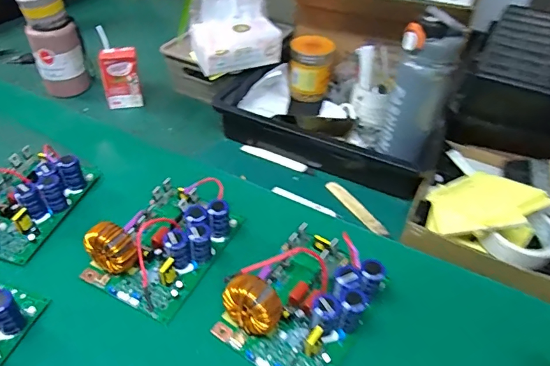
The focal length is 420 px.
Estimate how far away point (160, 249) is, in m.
0.523
